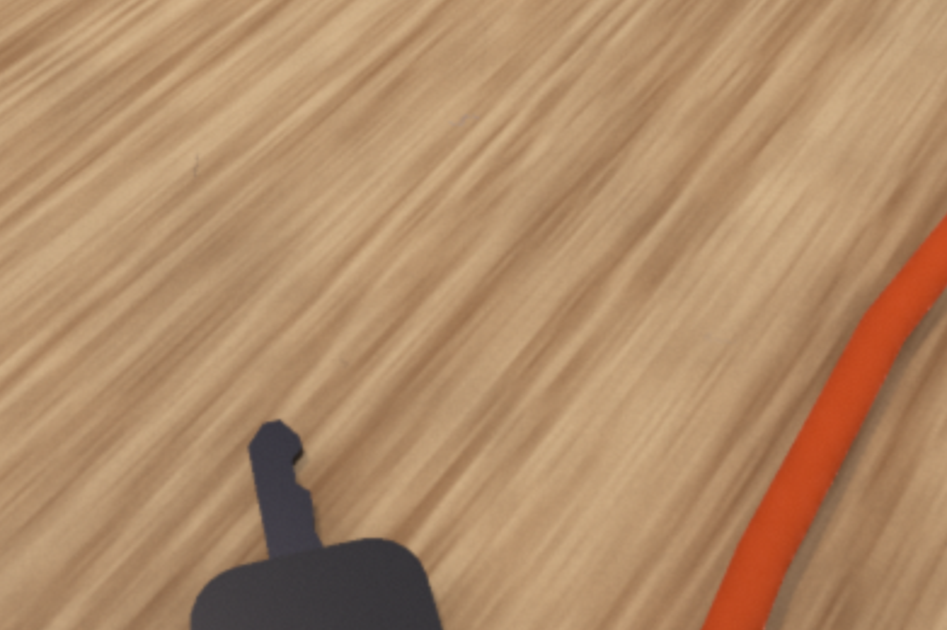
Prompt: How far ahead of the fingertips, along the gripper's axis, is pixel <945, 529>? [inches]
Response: 1.5 inches.

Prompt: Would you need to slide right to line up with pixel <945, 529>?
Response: Yes.

